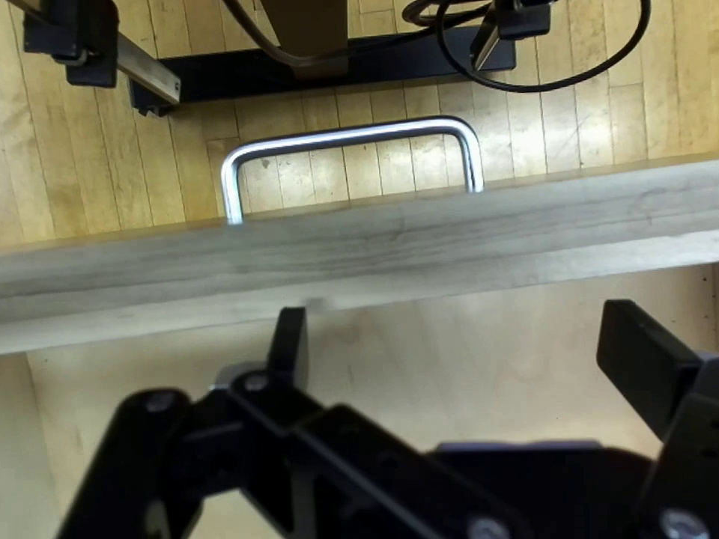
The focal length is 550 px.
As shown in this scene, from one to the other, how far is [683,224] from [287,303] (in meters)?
0.117

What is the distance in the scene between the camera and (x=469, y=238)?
0.521 feet

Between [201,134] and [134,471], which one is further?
[201,134]

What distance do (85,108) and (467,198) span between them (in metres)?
0.939

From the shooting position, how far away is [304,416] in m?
0.099

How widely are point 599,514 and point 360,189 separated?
874mm

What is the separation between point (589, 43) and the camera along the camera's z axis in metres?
0.921

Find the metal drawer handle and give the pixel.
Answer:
(350, 138)

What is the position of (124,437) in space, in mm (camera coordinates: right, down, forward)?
(-42, 30, 98)

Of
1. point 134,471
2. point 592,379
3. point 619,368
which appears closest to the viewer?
point 134,471

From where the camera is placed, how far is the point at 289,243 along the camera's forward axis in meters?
0.157

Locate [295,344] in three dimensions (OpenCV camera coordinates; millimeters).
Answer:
(-16, 18, 133)

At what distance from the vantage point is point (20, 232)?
941 mm

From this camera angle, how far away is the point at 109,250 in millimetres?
155

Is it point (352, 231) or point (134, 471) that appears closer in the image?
point (134, 471)

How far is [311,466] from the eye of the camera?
0.091 meters

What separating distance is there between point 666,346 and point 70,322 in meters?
0.158

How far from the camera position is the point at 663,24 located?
922 millimetres
